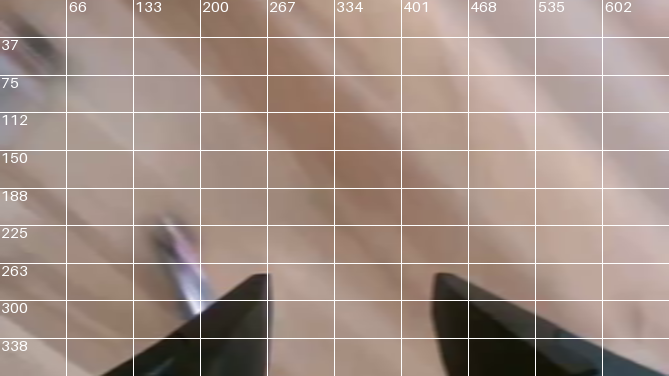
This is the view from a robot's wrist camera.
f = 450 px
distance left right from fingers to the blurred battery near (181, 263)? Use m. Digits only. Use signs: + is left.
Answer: 0.068
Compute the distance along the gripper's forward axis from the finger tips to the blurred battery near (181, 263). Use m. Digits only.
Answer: 0.079
